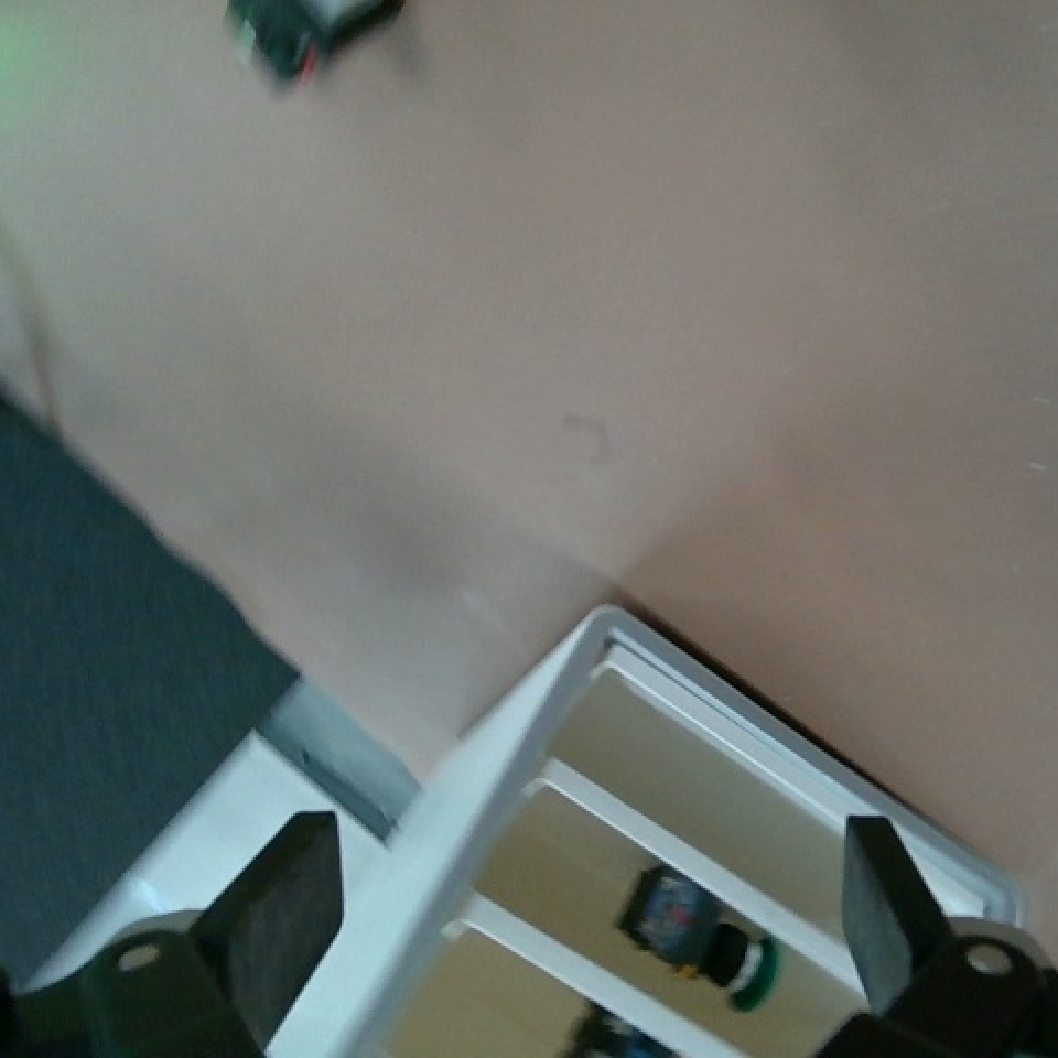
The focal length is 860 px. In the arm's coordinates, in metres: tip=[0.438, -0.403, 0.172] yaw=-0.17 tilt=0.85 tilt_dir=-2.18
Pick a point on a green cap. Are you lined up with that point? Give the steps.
Green cap: pixel (761, 979)
Going straight down, the gripper lands at: (854, 352)
Gap right in the image ~ 0.034 m, ignoring height (the point only appears left of the landing spot because of the viewpoint)
Gap up in the image ~ -0.292 m
Image right, in the arm's axes = (cos(yaw), sin(yaw)) = (cos(-0.17), sin(-0.17)) = (0.986, -0.169)
Image up, in the arm's axes = (-sin(yaw), cos(yaw)) = (0.169, 0.986)
Move = gap right * image right + gap up * image up = 0.034 * (0.986, -0.169) + (-0.292) * (0.169, 0.986) = (-0.016, -0.294) m
Target = tip + move = (0.438, -0.403) + (-0.016, -0.294) = (0.422, -0.697) m
Length of the move = sqrt((-0.016)**2 + (-0.294)**2) = 0.294 m
Lined up (within 0.02 m)? 0.294 >= 0.02, so no
